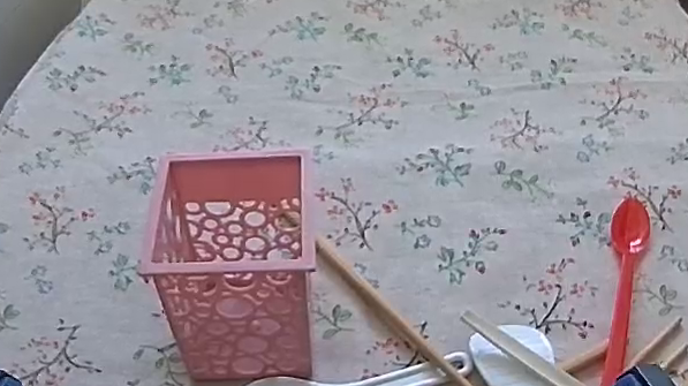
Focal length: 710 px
How much length does the pink basket near 236,300 have?
=> 4.8in
Any idea how wide the pink basket near 236,300 is?
=> 3.1in
Please identify which of the red spoon near 627,222 and the floral cloth near 479,86 is nearest the camera.
=> the red spoon
